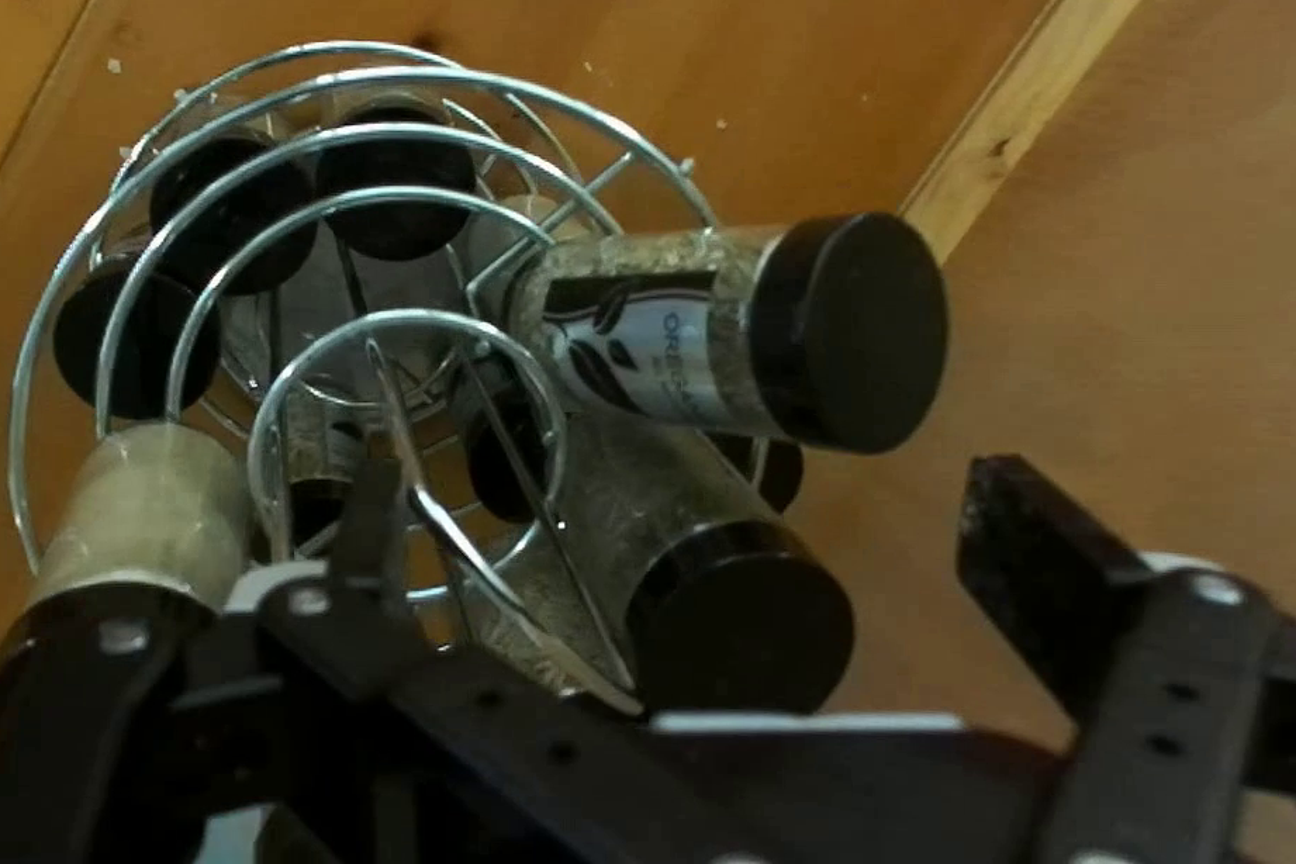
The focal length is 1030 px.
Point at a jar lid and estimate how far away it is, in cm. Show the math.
Position in the image: (738, 619)
Endpoints: (626, 615), (852, 617)
Span in the image = √((852 − 626)² + (617 − 615)²) = 226 px
Real span ≈ 4.1 cm
Distance = focal length × real span / span in the image = 1030 × 4.1 / 226 = 18.7 cm
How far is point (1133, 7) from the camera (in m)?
0.367
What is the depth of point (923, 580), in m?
0.323
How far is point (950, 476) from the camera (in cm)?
33.4
